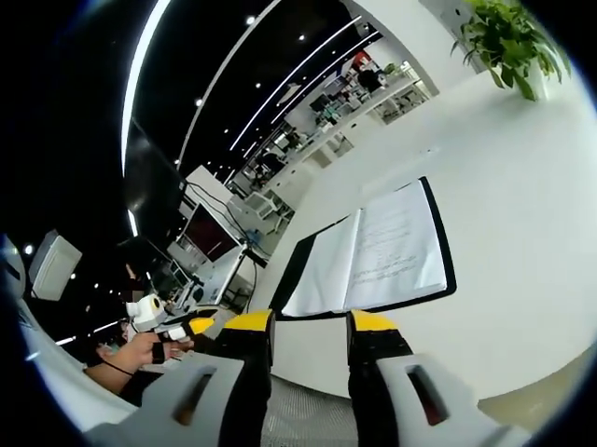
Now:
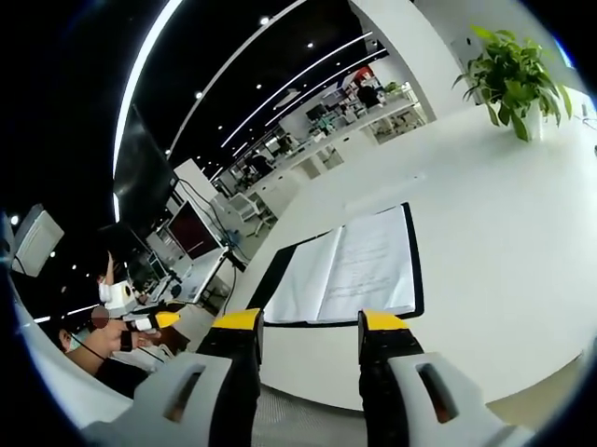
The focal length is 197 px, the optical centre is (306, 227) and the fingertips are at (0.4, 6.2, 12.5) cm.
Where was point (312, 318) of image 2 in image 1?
[339, 308]
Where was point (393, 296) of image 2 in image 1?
[422, 275]
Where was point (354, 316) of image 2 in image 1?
[382, 301]
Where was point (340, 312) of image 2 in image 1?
[367, 298]
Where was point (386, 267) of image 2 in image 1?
[411, 245]
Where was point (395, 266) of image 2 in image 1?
[421, 243]
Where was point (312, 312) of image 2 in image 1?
[338, 301]
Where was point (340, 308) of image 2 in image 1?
[368, 294]
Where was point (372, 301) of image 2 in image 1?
[400, 282]
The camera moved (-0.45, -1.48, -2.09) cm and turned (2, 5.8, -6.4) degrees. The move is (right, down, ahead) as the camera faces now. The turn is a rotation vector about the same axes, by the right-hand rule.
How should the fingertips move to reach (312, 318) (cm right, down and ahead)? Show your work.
In image 1: (339, 308)
Lens distortion: small
Without the rotation = (339, 308) rotated by (-2, -5.8, 6.4) degrees = (310, 317)
Parallax in x = 310 - 312 = -2 px, too small to triangulate
Depth by eye ≈ 35.6 cm
Right of the camera ≈ 1.2 cm
Down from the camera ≈ 17.9 cm
Offset = (right, down, depth) - fingertips = (1.2, 17.9, 35.6) - (0.4, 6.2, 12.5) = (0.8, 11.7, 23.1) cm
Between the fingers? no
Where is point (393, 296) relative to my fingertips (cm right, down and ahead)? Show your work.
In image 1: (422, 275)
Lens distortion: too large to triangulate
Depth by eye ≈ 28.1 cm
Right of the camera ≈ 14.0 cm
Down from the camera ≈ 11.0 cm
Offset = (right, down, depth) - fingertips = (14.0, 11.0, 28.1) - (0.4, 6.2, 12.5) = (13.6, 4.8, 15.6) cm
Between the fingers? no
